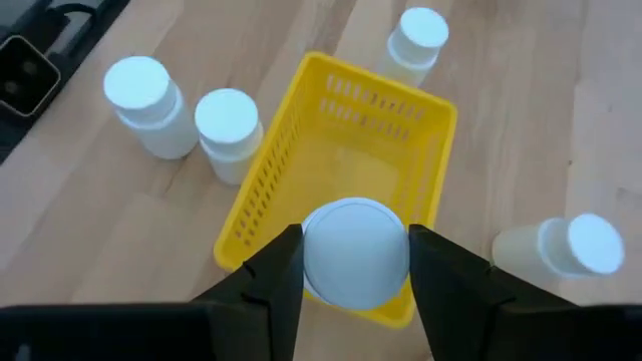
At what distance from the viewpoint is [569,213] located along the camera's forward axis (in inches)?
10.90

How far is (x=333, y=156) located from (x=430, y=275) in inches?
7.29

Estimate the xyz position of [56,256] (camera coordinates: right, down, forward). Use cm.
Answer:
(-17.7, 5.0, 21.5)

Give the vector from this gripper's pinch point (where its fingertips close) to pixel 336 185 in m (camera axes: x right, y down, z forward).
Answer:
(0.001, -0.016, 0.146)

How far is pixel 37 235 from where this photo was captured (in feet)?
0.71

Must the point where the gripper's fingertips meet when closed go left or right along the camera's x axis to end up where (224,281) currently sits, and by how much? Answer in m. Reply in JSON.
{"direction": "left", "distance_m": 0.031}

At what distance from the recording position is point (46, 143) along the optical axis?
9.34 inches

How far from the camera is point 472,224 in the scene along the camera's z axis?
0.26 metres

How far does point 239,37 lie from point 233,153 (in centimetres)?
14.9

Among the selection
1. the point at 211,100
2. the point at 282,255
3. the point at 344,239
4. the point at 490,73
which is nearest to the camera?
the point at 282,255

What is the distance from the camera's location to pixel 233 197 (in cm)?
24.3

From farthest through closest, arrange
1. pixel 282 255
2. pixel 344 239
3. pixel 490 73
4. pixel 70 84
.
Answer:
pixel 490 73 > pixel 70 84 > pixel 344 239 > pixel 282 255

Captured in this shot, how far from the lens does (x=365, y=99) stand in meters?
0.24

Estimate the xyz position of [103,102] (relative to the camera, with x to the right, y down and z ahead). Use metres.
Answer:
(-0.171, -0.062, 0.253)

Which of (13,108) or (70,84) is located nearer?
(13,108)

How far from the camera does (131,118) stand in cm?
19.0

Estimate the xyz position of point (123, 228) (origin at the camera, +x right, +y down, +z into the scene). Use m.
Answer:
(-0.139, 0.033, 0.226)

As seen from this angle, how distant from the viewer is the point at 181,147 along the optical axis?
0.23m

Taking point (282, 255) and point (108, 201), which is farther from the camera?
point (108, 201)

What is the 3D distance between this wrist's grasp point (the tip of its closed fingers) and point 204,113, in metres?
0.12

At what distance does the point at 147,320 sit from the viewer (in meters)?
0.04

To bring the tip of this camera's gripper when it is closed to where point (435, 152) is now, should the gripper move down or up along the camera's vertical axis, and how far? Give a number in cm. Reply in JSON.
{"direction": "up", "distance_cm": 3.8}

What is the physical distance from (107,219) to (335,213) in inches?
7.80

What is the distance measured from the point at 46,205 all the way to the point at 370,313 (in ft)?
0.76

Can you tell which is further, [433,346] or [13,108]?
[13,108]

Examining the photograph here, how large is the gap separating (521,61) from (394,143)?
177mm

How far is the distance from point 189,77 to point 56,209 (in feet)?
0.45
